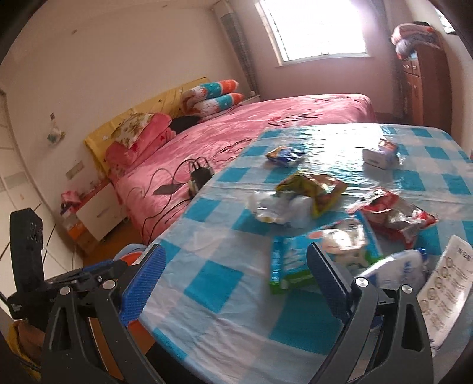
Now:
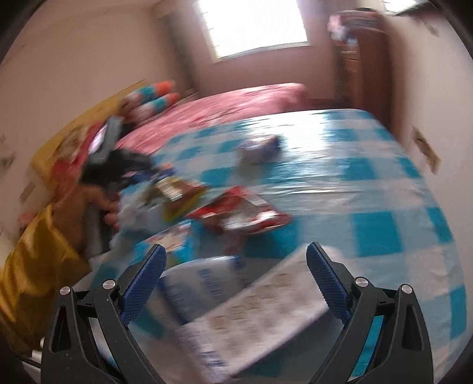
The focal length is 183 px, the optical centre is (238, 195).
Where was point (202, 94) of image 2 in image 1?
[264, 97]
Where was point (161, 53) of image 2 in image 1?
[223, 52]
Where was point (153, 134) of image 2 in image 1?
[224, 128]
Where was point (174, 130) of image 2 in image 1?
[250, 127]
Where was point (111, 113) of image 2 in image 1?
[173, 104]
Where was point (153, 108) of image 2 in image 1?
[217, 105]
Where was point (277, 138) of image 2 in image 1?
[397, 147]
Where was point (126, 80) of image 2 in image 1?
[188, 75]
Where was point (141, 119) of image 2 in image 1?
[205, 114]
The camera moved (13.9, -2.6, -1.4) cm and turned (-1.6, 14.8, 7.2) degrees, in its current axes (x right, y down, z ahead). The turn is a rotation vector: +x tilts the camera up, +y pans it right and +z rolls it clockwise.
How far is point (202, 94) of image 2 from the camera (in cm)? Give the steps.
Same point in image 1: (264, 97)
Lens distortion: too large to triangulate
Depth ≈ 274.8 cm
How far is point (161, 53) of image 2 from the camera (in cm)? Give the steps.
Same point in image 1: (223, 52)
Lens distortion: too large to triangulate
Depth ≈ 216.1 cm
